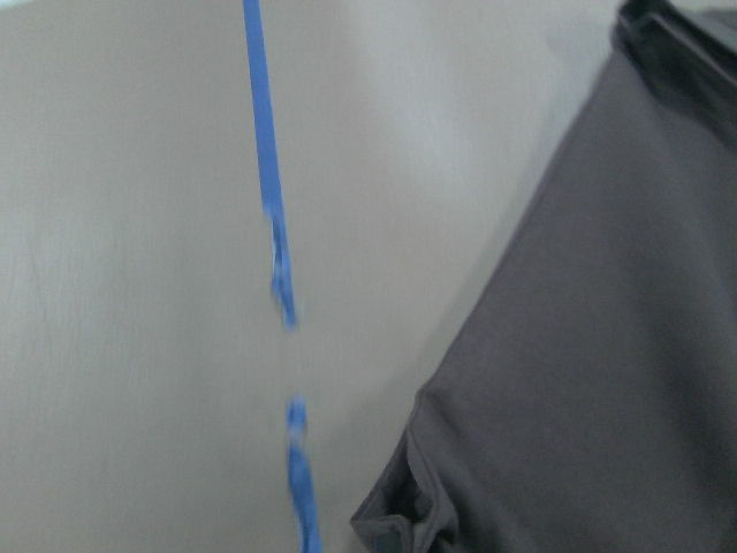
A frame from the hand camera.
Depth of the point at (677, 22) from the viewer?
25.6 cm
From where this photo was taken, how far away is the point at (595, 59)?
26.2 cm
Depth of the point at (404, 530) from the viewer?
19.1 cm
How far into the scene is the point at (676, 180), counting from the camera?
22.9 cm
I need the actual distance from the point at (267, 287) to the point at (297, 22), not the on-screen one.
16.2 cm
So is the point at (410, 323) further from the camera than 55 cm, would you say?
no
